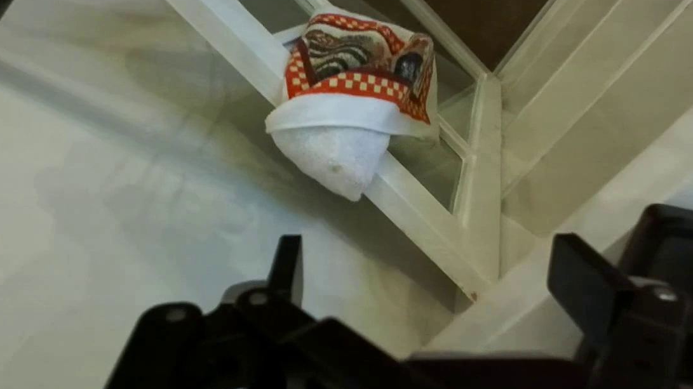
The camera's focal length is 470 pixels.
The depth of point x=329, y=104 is 37.4 centimeters.
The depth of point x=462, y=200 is 51.4 centimeters.
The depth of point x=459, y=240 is 42.4 centimeters.
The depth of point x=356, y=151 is 38.7 centimeters.
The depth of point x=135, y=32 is 55.9 centimeters.
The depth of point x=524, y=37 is 116.1 centimeters.
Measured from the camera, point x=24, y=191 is 33.0 centimeters away.
